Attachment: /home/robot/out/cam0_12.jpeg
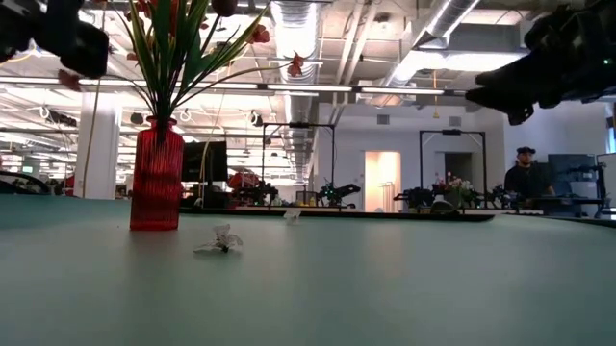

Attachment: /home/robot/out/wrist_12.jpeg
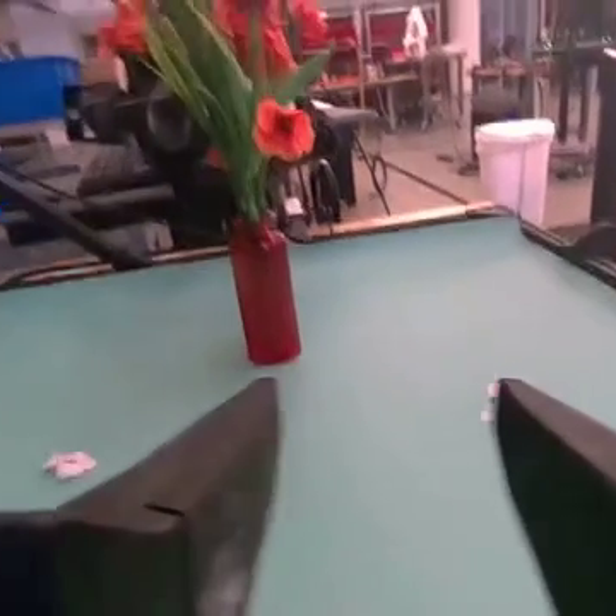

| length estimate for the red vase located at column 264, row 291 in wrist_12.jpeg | 12.6 cm |
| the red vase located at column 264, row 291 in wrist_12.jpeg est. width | 4.9 cm |
